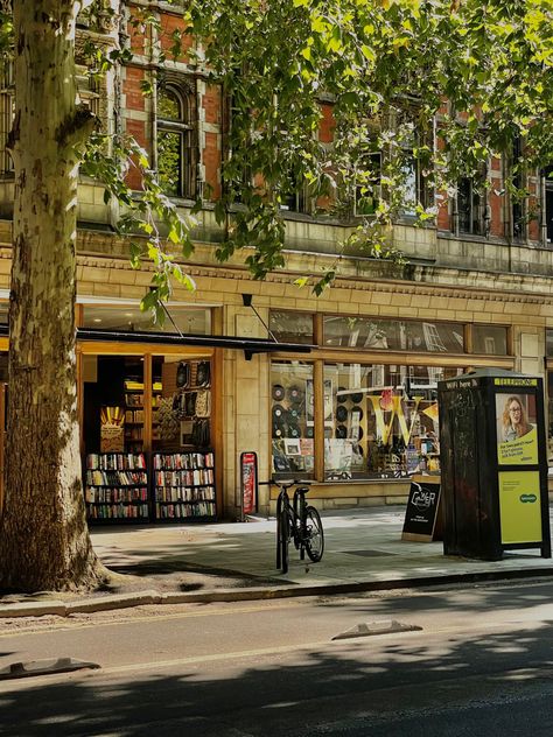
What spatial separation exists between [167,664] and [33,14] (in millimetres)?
6981

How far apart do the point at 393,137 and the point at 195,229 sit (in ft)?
13.7

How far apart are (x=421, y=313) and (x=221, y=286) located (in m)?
5.37

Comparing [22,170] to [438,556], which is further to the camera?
[438,556]

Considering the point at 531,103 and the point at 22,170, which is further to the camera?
the point at 531,103

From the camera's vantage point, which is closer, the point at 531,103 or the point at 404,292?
the point at 531,103

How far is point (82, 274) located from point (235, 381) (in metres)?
3.71

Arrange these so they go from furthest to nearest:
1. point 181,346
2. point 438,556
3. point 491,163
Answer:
point 491,163 → point 181,346 → point 438,556

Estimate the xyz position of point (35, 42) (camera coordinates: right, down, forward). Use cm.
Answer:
(-250, -339, 1130)

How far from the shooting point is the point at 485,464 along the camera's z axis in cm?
1393

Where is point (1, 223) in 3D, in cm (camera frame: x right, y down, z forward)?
(-445, -235, 1759)

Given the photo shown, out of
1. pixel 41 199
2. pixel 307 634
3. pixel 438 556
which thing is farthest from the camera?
pixel 438 556

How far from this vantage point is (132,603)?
10.8m

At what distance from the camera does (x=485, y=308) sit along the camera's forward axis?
25000 mm

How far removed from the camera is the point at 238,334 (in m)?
20.9

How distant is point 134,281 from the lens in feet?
64.3

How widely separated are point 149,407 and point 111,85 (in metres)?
5.86

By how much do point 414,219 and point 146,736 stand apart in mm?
19424

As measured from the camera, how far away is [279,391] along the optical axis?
71.4 feet

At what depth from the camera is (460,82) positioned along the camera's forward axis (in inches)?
605

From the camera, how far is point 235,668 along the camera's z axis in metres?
7.61

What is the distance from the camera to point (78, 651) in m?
8.49

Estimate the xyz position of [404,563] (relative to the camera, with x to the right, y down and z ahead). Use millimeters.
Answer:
(1625, 2486, 13828)
